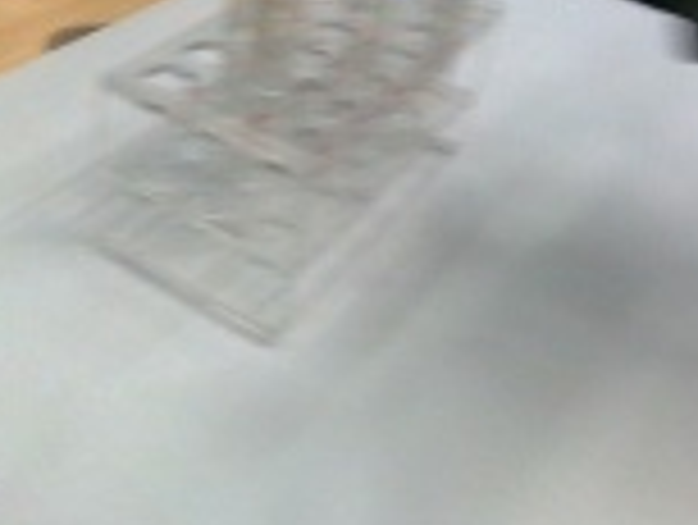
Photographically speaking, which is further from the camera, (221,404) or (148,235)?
(148,235)

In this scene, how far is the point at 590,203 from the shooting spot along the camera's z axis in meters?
0.438

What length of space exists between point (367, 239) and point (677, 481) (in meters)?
0.134

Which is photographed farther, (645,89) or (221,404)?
(645,89)

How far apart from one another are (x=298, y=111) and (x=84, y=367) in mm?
108

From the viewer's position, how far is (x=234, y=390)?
32.0 cm

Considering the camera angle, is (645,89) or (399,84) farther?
(645,89)

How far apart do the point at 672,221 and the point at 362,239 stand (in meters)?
0.137

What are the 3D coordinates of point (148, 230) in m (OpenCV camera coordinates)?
(-0.076, -0.012, 0.368)

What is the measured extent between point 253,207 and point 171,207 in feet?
0.111

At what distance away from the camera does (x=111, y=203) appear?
0.378 m

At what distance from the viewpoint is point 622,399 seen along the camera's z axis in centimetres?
35.1

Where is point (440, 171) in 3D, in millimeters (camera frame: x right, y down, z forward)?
(38, -40, 436)

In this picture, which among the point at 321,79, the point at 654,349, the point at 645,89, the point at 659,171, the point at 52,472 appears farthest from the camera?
the point at 645,89

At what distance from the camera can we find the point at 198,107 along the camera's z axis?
0.310m

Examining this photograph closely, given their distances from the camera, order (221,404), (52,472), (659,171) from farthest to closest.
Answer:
(659,171) → (221,404) → (52,472)

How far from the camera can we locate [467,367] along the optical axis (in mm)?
348

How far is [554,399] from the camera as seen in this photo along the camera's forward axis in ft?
1.131

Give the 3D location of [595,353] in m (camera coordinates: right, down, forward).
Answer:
(0.084, 0.031, 0.365)

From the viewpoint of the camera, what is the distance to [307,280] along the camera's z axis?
0.366 m

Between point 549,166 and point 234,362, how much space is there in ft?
0.630

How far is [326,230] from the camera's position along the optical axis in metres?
0.386
